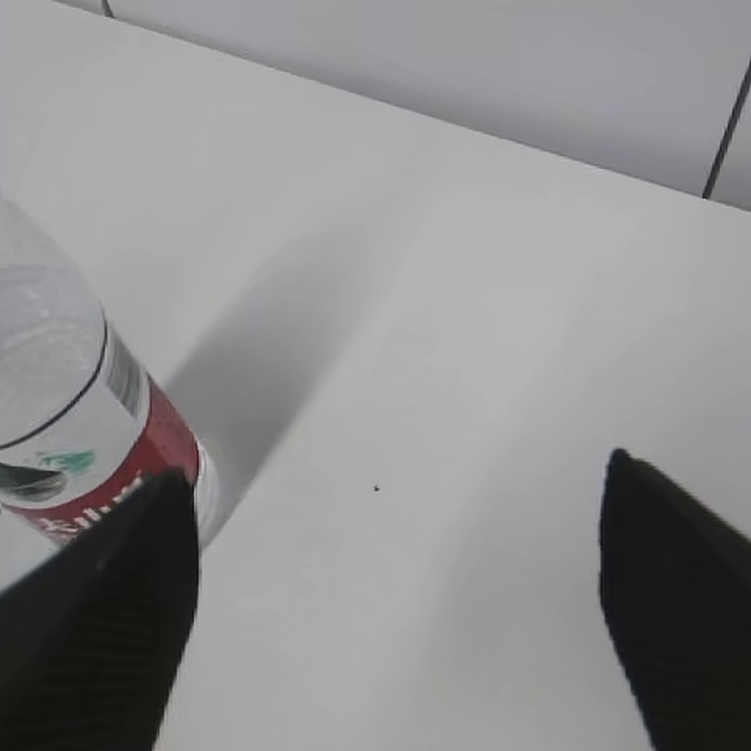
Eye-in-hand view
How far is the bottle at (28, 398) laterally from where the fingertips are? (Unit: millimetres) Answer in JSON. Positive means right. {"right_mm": -95}
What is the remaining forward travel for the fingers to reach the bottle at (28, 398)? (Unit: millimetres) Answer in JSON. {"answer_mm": 81}
